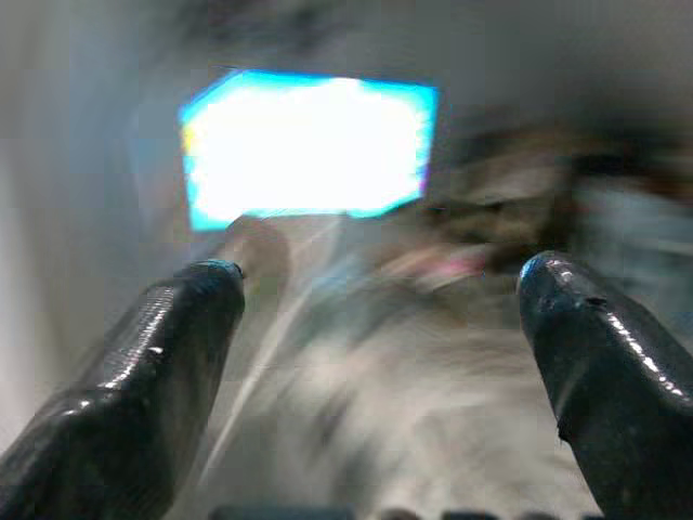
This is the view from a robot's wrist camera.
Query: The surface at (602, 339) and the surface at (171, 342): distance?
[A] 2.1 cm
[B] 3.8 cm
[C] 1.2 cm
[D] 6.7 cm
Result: [D] 6.7 cm
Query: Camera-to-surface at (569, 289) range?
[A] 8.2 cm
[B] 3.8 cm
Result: [A] 8.2 cm
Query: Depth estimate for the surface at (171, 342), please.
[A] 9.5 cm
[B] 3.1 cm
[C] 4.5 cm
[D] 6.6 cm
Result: [D] 6.6 cm
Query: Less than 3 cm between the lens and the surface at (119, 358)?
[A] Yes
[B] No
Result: [B] No
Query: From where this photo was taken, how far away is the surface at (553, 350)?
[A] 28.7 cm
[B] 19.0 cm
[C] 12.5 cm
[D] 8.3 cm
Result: [D] 8.3 cm
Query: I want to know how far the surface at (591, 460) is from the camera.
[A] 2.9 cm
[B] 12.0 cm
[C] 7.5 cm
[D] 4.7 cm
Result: [C] 7.5 cm
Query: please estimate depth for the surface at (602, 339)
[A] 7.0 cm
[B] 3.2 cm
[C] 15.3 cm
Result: [A] 7.0 cm
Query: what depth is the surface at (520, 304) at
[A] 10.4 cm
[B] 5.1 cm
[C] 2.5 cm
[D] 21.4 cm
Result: [A] 10.4 cm
